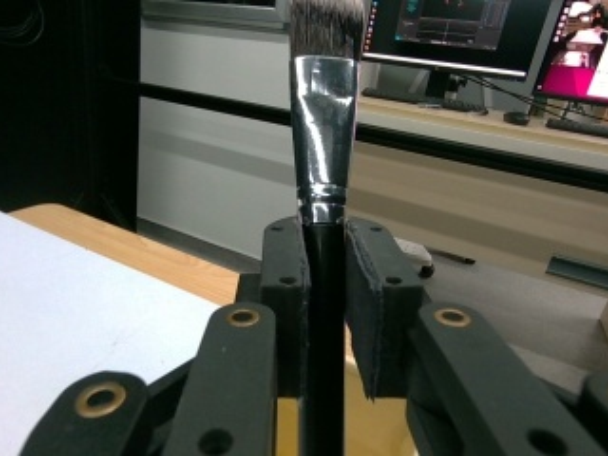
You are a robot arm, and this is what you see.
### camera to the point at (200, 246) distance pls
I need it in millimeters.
Close to 1717 mm.

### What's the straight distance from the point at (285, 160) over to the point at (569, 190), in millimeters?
861 mm

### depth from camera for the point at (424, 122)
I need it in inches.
Looks like 42.2 in.

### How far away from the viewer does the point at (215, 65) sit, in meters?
It's roughly 1.429 m from the lens.

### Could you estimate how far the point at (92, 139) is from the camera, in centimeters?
Its depth is about 142.9 cm.

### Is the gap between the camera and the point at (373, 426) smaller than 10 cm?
nope

